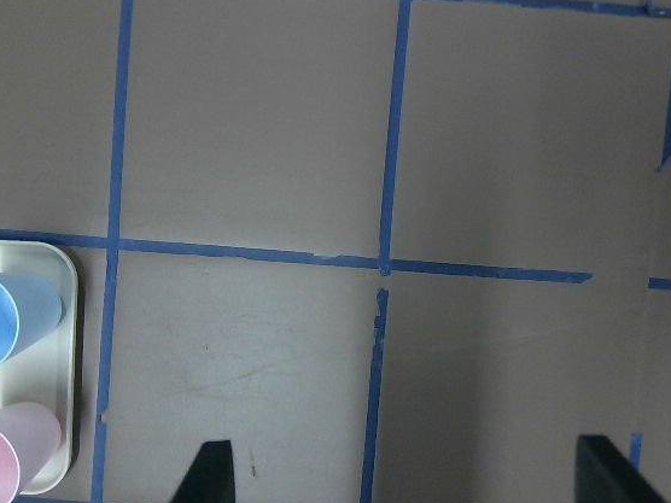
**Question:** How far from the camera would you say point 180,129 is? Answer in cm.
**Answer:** 49 centimeters

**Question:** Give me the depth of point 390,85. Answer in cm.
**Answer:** 49 centimeters

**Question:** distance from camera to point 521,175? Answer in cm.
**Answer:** 49 centimeters

